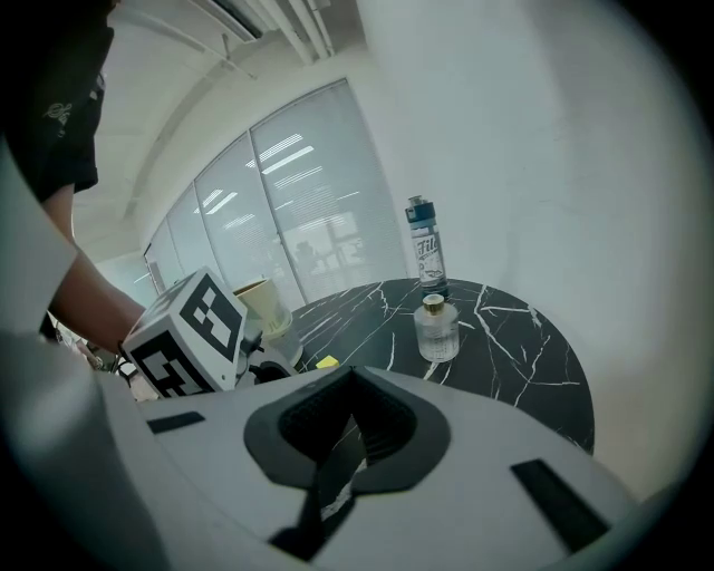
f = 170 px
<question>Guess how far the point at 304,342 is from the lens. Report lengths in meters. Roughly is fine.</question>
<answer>0.41 m</answer>
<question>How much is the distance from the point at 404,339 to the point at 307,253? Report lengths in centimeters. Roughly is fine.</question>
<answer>139 cm</answer>
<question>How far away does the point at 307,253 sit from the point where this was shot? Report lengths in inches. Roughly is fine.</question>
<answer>60 in</answer>
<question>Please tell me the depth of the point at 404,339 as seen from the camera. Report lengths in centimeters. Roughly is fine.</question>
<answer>32 cm</answer>
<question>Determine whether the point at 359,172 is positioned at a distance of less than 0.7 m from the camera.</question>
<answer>no</answer>
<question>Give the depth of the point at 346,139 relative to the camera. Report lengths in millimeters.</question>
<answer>1126 mm</answer>
